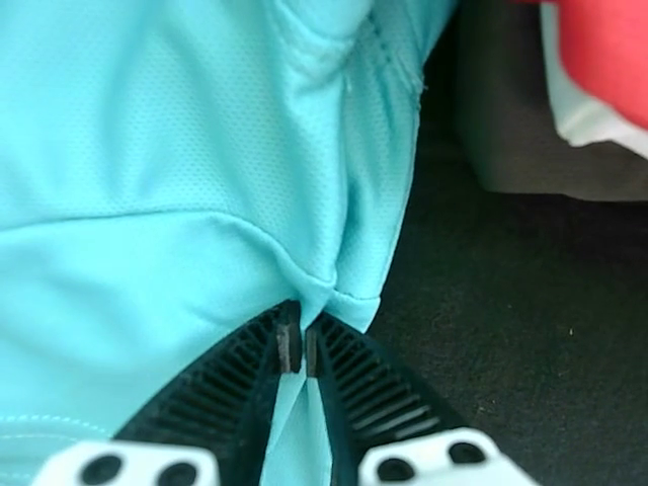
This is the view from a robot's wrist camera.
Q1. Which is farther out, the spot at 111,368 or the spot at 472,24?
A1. spot at 111,368

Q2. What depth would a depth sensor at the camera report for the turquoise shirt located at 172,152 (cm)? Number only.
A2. 11.7

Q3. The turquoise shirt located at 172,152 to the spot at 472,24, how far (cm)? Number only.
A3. 7.7

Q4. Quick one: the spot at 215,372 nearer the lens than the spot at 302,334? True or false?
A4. True.

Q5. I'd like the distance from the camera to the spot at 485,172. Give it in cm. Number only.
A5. 10.3

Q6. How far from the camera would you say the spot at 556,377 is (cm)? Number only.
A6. 14.7

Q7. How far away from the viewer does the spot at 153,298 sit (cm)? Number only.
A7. 12.8

